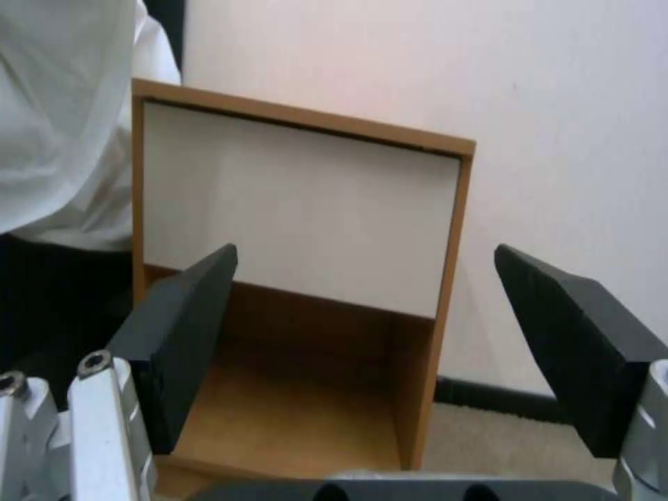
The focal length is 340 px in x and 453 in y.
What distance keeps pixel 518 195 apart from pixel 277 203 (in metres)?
0.557

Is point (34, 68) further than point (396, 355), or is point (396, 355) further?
point (396, 355)

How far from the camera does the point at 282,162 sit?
0.390 meters

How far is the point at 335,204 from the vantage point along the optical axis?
0.397m

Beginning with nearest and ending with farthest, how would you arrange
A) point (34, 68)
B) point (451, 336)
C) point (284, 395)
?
point (34, 68)
point (284, 395)
point (451, 336)

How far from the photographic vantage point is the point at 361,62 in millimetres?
684

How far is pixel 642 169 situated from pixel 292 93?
73.1 centimetres

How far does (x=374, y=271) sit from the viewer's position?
41.2 centimetres

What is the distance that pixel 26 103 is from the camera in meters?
0.249

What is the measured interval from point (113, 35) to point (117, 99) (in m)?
0.036

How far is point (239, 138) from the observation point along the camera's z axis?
1.267ft

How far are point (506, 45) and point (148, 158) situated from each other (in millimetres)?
658

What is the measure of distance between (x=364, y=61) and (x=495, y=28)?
260 millimetres

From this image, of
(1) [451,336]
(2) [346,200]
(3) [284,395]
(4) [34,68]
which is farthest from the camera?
(1) [451,336]

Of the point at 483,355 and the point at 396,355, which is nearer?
the point at 396,355

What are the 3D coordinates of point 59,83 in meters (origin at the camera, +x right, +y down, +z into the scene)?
(-0.214, -0.098, 0.261)

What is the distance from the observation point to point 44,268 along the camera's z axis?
392 mm

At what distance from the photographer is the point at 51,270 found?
0.401 metres

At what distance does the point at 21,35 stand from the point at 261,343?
591 mm

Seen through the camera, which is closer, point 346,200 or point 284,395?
point 346,200

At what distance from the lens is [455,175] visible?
38.4 centimetres

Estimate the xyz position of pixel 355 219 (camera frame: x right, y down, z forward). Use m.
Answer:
(0.024, -0.028, 0.400)

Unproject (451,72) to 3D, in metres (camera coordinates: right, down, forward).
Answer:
(0.234, -0.268, 0.679)
